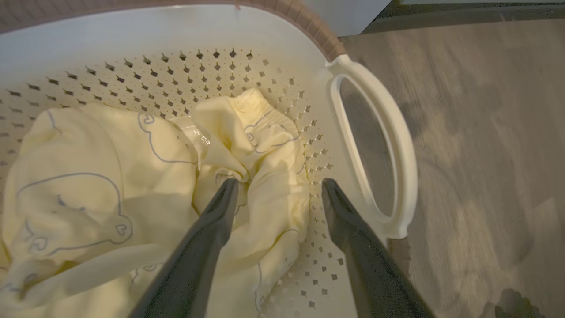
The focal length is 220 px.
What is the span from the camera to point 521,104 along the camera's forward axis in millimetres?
480

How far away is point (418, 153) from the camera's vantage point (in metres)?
0.375

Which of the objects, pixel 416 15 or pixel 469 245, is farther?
pixel 469 245

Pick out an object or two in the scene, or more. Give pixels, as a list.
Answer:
- white handle [399,145]
- basket [176,66]
- clothes [102,176]

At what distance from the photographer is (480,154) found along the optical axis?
1.377ft

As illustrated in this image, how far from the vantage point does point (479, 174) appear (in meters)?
0.410

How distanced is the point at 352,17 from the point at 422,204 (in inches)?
12.07

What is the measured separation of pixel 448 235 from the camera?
369 millimetres

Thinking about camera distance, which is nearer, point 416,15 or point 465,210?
point 416,15

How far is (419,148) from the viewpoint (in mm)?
377

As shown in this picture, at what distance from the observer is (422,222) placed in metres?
0.352

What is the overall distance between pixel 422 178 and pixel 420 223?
0.243ft

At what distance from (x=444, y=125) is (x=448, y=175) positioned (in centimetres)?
9.6

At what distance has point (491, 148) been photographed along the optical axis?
43.2 centimetres

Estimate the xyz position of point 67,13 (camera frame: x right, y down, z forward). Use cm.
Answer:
(-11.7, -7.8, 10.9)

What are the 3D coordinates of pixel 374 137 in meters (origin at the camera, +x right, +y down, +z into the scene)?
(0.146, -0.027, 0.342)

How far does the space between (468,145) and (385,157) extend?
0.212 meters
